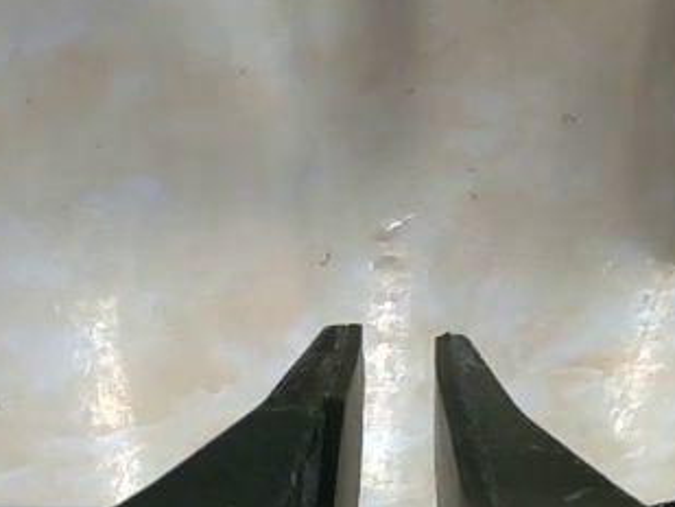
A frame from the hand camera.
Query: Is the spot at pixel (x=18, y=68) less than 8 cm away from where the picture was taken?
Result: no
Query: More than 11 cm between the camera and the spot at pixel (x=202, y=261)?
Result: yes
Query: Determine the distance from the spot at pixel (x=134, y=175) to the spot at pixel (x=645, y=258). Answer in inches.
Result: 4 in
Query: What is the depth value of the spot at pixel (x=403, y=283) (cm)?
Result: 19 cm
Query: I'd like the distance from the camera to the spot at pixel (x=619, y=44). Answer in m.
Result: 0.17 m
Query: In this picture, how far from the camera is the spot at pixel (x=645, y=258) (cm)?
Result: 20 cm
